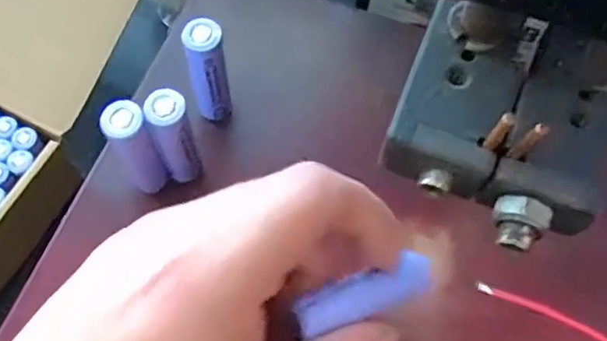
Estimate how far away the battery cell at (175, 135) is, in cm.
22.0
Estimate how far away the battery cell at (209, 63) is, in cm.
23.3
